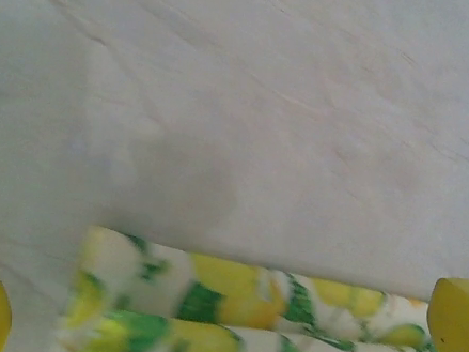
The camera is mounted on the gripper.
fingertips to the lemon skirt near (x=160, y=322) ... 0.02 meters.
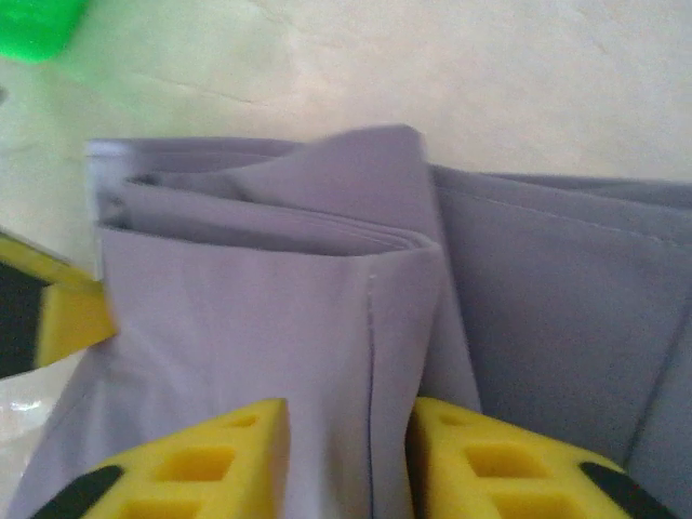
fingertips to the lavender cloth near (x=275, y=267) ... 0.05 meters.
